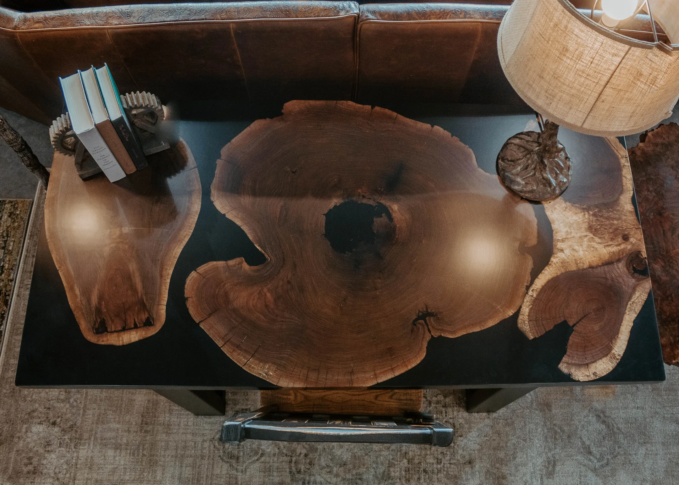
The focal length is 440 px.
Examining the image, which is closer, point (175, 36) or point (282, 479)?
point (175, 36)

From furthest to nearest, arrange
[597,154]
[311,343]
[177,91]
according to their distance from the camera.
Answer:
[177,91]
[597,154]
[311,343]

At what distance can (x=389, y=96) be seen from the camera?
146 centimetres

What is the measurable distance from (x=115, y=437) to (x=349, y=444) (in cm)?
87

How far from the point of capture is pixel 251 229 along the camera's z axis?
1146 mm

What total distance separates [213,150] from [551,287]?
3.17ft

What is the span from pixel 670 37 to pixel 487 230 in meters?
0.56

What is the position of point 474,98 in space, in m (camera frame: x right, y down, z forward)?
(0.44, -0.47, 1.44)

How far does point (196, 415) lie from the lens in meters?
1.65

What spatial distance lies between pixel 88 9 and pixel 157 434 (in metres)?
1.44

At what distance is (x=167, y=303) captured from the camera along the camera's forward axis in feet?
3.52

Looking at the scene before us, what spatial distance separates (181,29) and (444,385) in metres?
1.20

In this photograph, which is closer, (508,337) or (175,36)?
(508,337)

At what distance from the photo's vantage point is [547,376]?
41.0 inches

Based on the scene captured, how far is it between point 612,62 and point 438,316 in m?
0.62

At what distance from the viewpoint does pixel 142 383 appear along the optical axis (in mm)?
1018

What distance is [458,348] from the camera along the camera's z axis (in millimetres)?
1051

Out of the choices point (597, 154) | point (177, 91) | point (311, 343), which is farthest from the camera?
point (177, 91)

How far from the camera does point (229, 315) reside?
41.9 inches

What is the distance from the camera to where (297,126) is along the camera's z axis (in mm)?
1258

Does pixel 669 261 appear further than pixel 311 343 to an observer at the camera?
Yes

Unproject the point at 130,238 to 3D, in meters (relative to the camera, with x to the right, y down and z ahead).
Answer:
(-0.53, -0.01, 1.13)

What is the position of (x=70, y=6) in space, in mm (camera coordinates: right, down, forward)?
(-1049, -920, 1718)
